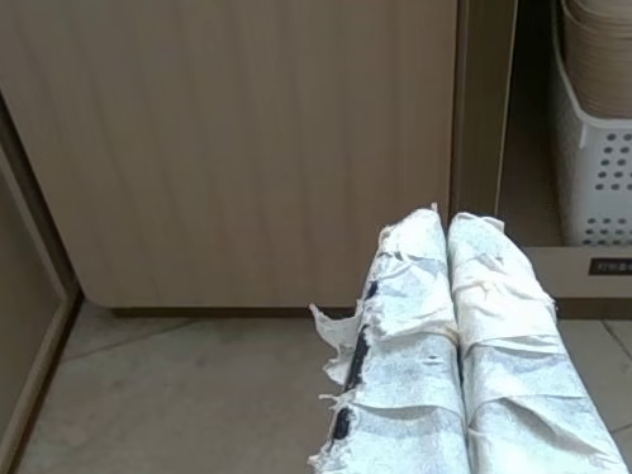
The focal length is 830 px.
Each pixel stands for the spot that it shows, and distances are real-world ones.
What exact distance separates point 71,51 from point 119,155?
0.116m

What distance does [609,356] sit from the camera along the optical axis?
0.924m

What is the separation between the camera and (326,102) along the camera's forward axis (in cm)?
76.3

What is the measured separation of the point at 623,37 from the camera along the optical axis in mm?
761

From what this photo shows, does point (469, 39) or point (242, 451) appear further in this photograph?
point (242, 451)

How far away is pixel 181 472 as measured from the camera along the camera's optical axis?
861 mm

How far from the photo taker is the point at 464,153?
2.536 feet

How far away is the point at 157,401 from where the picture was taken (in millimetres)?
936

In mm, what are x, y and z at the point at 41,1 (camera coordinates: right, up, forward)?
(-228, 196, 722)

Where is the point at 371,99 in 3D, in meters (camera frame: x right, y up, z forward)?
(0.053, 0.125, 0.758)

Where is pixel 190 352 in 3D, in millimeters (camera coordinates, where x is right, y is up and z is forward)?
(-146, -137, 983)

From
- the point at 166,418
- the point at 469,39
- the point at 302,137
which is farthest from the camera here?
the point at 166,418

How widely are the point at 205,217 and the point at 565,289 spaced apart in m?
0.409

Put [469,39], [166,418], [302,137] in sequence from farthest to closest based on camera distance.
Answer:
[166,418] > [302,137] > [469,39]

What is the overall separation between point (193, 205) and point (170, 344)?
0.686 feet

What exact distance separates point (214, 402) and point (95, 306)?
0.233 meters

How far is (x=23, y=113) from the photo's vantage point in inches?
31.75

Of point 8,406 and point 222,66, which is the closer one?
point 222,66

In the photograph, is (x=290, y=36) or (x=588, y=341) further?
(x=588, y=341)

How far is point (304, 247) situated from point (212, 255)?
10.5cm

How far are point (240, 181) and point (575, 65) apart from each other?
1.176 ft

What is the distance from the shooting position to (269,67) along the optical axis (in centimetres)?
74.6

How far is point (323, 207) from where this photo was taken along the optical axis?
85.0 centimetres
